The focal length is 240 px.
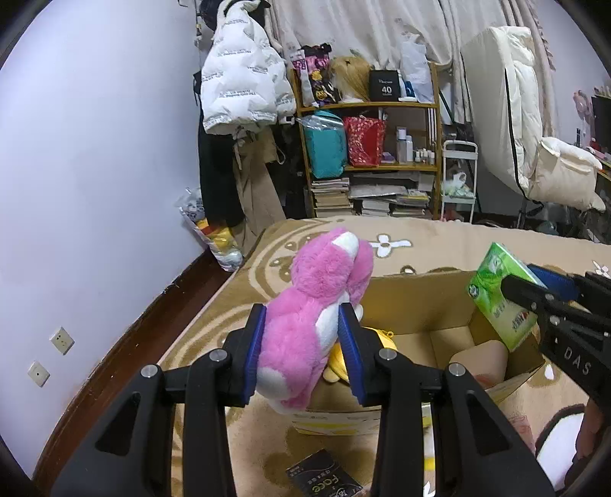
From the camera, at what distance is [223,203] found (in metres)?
1.048

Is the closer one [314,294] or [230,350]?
[230,350]

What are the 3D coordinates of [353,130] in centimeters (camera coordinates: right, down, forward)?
(24.0, -56.5, 100.2)

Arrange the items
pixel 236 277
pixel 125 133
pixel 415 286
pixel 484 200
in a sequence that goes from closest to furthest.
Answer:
pixel 415 286 → pixel 236 277 → pixel 125 133 → pixel 484 200

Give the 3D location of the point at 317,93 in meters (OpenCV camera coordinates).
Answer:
(0.071, -0.736, 0.940)

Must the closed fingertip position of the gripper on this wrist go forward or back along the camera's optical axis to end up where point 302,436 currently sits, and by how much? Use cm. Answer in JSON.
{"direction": "forward", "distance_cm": 7.0}

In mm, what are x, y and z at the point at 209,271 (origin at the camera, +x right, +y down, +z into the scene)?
(-547, 128, 1305)

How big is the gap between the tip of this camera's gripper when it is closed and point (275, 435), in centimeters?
19.0

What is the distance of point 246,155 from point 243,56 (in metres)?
0.472

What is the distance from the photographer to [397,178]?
1133 millimetres

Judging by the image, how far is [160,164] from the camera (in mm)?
936

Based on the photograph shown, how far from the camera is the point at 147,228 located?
92.2 centimetres

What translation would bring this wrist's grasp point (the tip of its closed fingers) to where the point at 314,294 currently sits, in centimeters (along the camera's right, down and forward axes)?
(0.6, -1.3, -1.5)

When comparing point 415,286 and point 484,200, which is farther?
point 484,200

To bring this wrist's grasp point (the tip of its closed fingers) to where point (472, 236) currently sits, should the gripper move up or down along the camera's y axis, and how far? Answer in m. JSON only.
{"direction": "up", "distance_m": 0.068}

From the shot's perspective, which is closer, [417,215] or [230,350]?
[230,350]

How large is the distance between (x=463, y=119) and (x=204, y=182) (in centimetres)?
138.2

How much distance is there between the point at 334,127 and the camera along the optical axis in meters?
0.974

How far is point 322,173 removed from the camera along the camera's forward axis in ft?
3.660

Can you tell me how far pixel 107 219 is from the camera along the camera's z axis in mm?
720

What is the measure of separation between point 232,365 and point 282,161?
1240 millimetres

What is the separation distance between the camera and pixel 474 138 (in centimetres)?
81.6

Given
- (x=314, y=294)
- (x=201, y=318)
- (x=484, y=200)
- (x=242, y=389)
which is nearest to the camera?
(x=242, y=389)

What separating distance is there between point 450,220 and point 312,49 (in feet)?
3.759

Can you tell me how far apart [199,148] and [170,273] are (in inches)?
25.25

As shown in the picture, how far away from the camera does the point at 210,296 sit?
116.3 centimetres

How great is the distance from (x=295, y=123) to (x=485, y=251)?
3.335 feet
